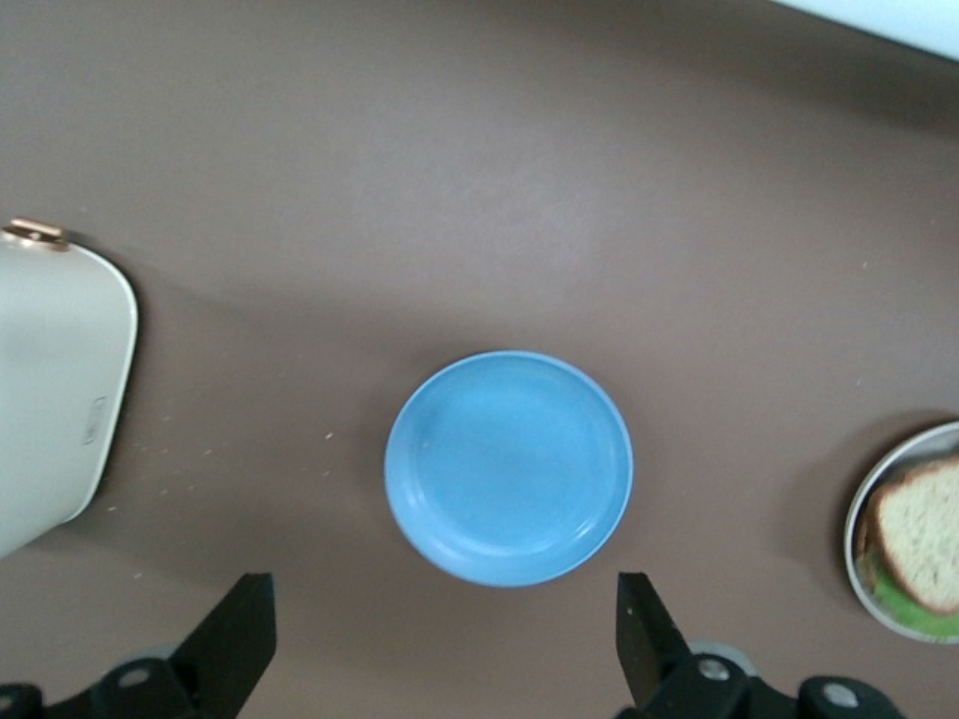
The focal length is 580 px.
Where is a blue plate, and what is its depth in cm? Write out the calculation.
Location: (511, 453)
Edge pixels: (385, 468), (631, 468)
Size in pixels = 631 - 385 = 246 px
Actual size ≈ 19.9 cm
Depth = focal length * actual size / size in pixels = 580 * 19.9 / 246 = 46.9 cm
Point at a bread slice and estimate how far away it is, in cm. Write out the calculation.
Location: (914, 510)
Edge pixels: (914, 469), (914, 599)
Size in pixels = 599 - 469 = 130 px
Actual size ≈ 11.1 cm
Depth = focal length * actual size / size in pixels = 580 * 11.1 / 130 = 49.5 cm
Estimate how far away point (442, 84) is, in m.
0.438
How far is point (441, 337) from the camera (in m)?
0.472
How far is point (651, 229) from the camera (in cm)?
46.0
